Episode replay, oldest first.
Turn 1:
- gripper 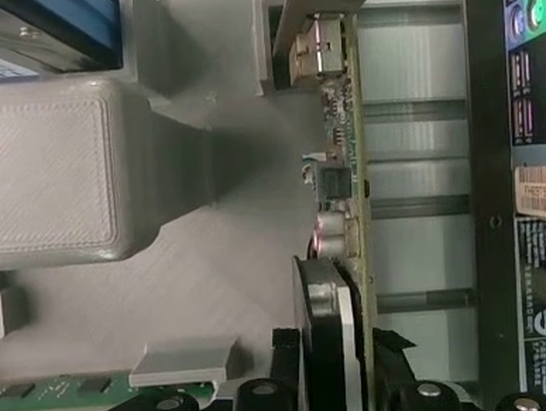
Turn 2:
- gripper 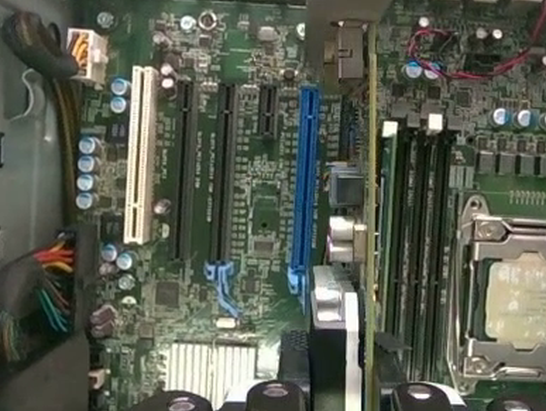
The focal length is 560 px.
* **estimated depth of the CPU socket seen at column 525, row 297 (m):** 0.27
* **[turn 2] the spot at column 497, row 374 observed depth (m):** 0.28
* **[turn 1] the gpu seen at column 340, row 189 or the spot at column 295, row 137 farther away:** spot at column 295, row 137
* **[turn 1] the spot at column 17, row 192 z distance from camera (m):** 0.09
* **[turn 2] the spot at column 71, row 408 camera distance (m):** 0.26
